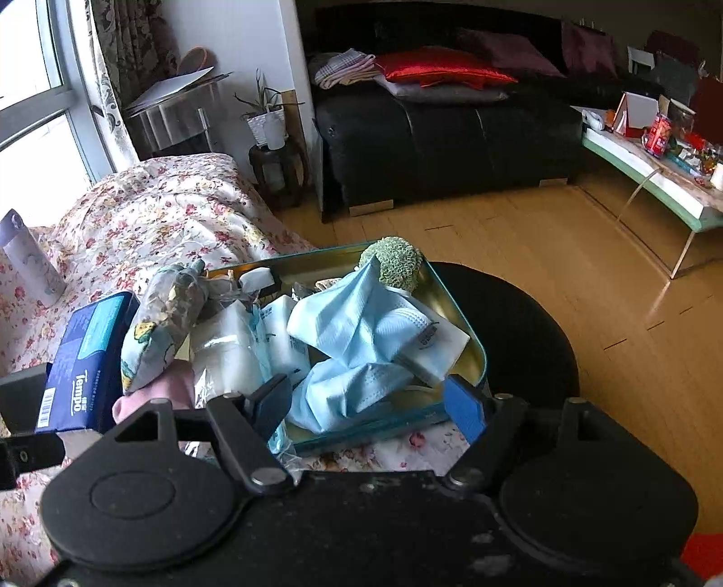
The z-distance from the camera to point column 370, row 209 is 1125 millimetres.
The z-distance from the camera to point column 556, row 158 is 1080 millimetres.
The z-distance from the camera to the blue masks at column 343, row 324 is 221 millimetres.
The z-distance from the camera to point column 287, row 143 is 1079 millimetres.
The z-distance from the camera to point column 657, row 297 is 742 millimetres.
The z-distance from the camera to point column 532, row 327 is 390 millimetres.
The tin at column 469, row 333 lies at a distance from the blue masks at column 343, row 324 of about 108 millimetres.
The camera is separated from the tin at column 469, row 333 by 265 millimetres.
